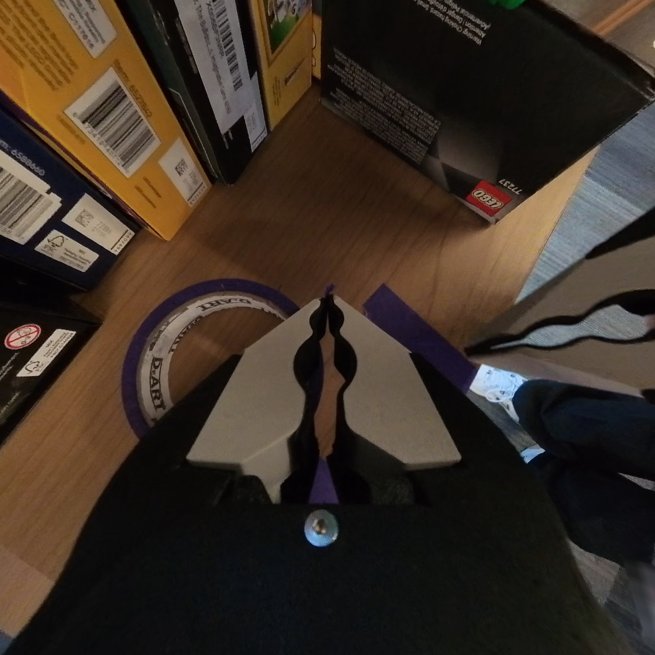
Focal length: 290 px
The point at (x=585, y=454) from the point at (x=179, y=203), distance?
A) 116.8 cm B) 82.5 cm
B) 82.5 cm
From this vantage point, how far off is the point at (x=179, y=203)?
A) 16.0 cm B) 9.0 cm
A) 16.0 cm
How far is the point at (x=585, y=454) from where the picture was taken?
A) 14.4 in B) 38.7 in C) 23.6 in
C) 23.6 in
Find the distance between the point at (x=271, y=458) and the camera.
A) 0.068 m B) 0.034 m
A) 0.068 m
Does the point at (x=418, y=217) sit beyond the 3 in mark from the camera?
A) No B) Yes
B) Yes
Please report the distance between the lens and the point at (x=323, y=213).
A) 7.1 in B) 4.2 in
A) 7.1 in
